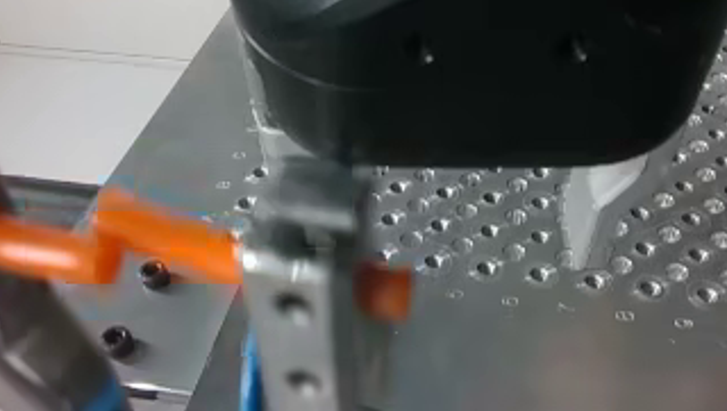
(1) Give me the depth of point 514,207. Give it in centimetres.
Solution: About 28.2cm.
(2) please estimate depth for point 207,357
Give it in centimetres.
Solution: 23.0cm from the camera.
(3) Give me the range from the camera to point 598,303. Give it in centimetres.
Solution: The camera is 24.4cm from point 598,303.
